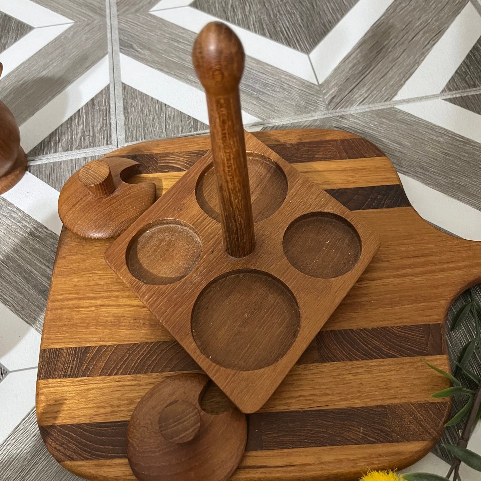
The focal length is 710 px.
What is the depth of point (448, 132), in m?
0.561
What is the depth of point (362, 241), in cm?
41.1
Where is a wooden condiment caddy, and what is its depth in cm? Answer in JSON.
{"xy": [243, 253], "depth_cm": 40.2}
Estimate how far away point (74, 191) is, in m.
0.450
